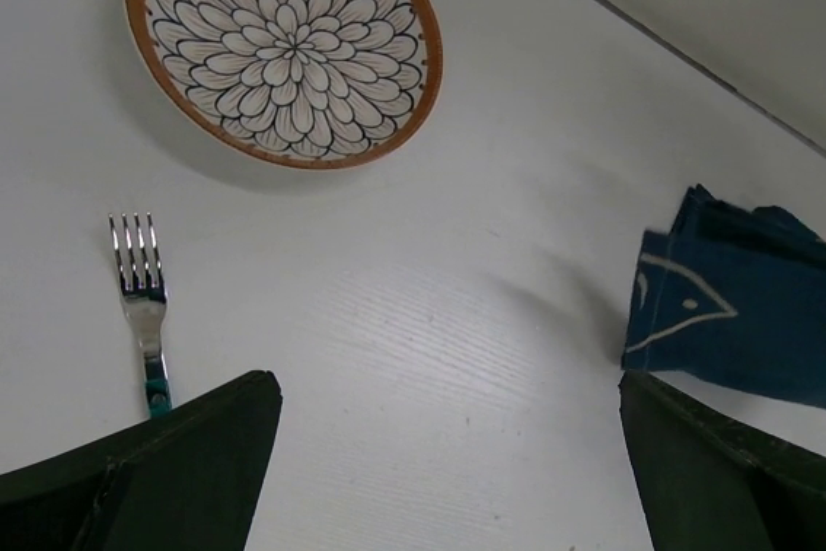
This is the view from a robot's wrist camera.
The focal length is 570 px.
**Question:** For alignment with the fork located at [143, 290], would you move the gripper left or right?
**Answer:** Left.

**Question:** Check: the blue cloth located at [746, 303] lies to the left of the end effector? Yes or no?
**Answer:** No.

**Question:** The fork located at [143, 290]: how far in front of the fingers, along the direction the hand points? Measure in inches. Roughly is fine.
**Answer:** About 6 inches.

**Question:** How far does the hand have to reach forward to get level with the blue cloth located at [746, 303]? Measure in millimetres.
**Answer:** About 166 millimetres.

